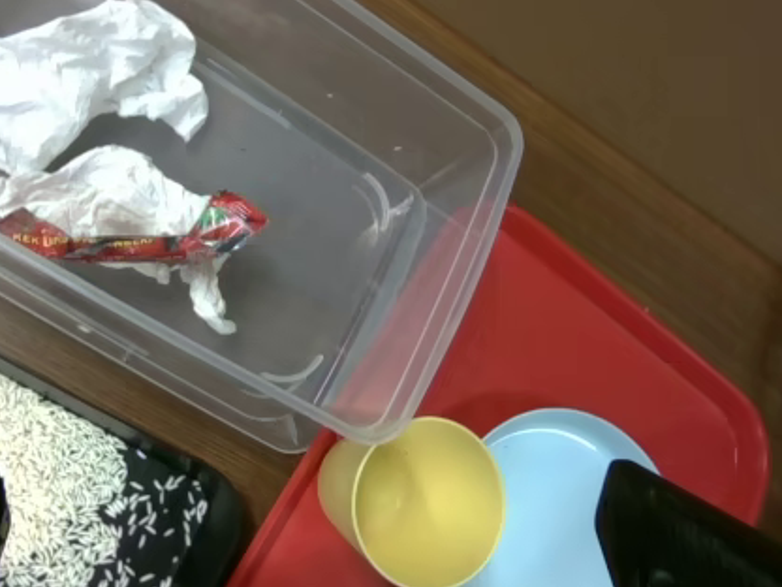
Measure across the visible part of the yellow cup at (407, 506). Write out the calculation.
Physical size: about 7.8 cm
Opposite edges: (362, 552), (477, 437)
Size in the image = sqrt((477 - 362)^2 + (552 - 437)^2) = 163 px
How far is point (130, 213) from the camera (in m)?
0.28
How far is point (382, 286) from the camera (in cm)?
37.9
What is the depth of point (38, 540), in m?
0.29
